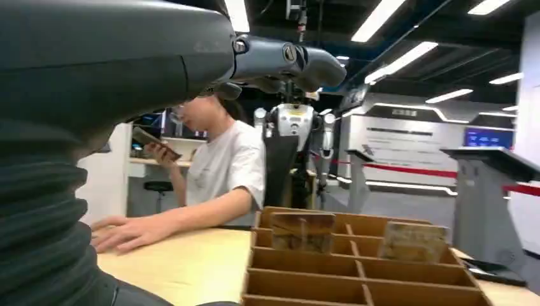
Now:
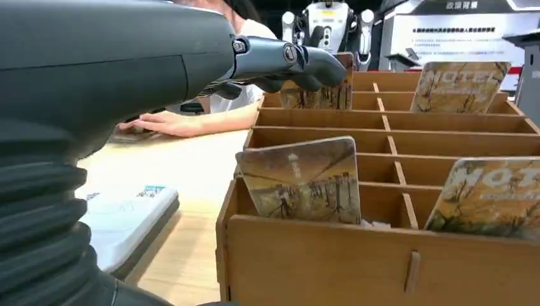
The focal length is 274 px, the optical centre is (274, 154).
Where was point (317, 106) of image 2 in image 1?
[303, 249]
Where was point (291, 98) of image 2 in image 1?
[283, 242]
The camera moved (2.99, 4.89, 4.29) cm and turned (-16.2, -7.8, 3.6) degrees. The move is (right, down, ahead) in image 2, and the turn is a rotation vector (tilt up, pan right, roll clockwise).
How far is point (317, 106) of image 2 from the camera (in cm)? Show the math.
Match in image 1: (303, 249)
Lens distortion: small
With the camera's turn undone = (303, 249) rotated by (16.2, 7.8, -3.6) degrees = (342, 166)
Shift in y = 166 − 106 = 60 px
Pixels from centre = 166 − 154 = 12 px
Depth = (focal length × move down − pixels from centre × move ahead) ÷ shift = (274 × 4.89 − 12 × 4.29) ÷ 60 = (1339.86 − 51.48) ÷ 60 = 1288.38 ÷ 60 = 21.5 cm
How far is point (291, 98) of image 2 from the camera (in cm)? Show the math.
Match in image 1: (283, 242)
Lens distortion: small
With the camera's turn undone = (283, 242) rotated by (16.2, 7.8, -3.6) degrees = (323, 160)
Shift in y = 160 − 98 = 62 px
Pixels from centre = 160 − 154 = 6 px
Depth = (focal length × move down − pixels from centre × move ahead) ÷ shift = (274 × 4.89 − 6 × 4.29) ÷ 62 = (1339.86 − 25.74) ÷ 62 = 1314.12 ÷ 62 = 21.2 cm
